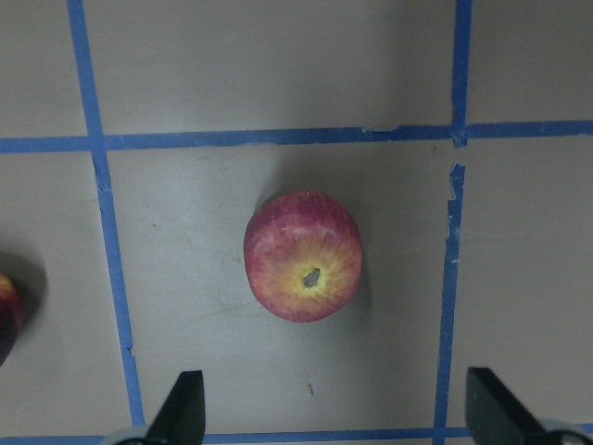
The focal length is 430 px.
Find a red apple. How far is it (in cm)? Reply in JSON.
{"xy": [301, 245], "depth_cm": 23.5}
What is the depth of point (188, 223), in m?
0.301
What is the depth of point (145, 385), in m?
0.337
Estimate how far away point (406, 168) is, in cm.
28.9
